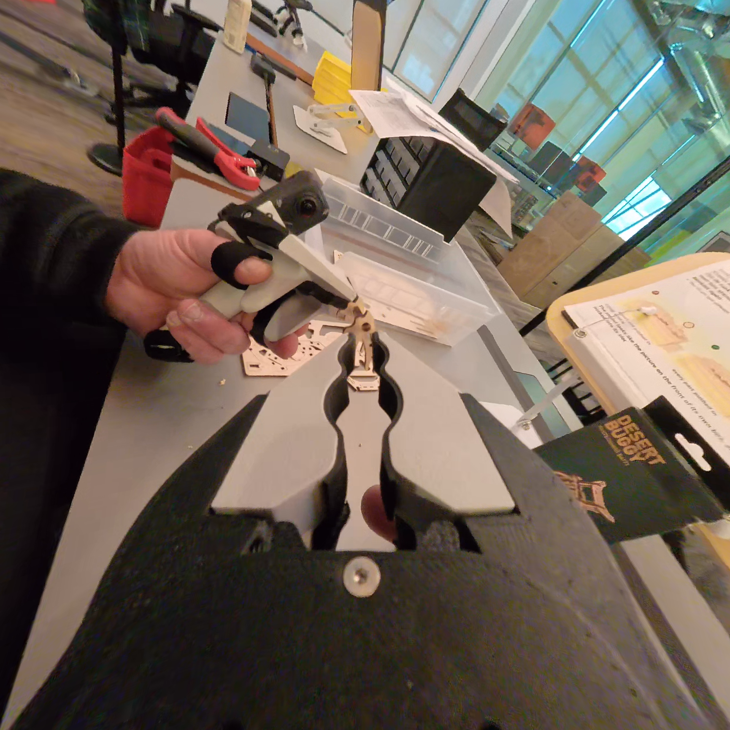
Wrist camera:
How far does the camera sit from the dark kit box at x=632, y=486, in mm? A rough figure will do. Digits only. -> 256
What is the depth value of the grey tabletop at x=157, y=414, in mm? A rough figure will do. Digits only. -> 248
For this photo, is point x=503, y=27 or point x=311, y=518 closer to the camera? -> point x=311, y=518
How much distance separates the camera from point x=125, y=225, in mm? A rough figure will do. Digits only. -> 226
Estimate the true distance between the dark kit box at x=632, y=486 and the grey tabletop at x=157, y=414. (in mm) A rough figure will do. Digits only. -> 396
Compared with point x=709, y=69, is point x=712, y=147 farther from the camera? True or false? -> false
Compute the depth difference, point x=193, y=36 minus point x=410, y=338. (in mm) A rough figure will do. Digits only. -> 896
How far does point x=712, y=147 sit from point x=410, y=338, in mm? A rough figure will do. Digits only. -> 4608
